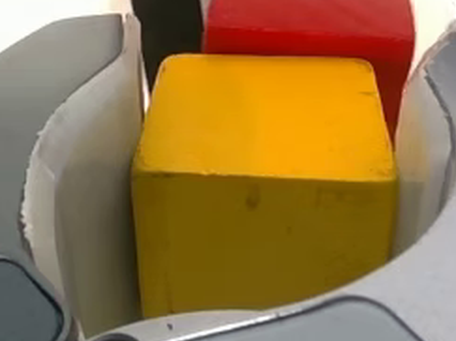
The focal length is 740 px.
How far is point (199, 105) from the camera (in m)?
0.122
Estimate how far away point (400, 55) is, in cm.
13.4
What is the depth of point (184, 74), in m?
0.130
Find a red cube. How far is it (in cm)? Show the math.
Position in the image: (301, 2)
Endpoints: (210, 3), (413, 50)
Span in pixels = √((413 - 210)² + (50 - 3)²) = 208 px
Actual span ≈ 4.0 cm
Depth = focal length × actual span / span in pixels = 740 × 4.0 / 208 = 14.2 cm
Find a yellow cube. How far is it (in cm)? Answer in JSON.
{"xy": [263, 167], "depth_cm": 10.7}
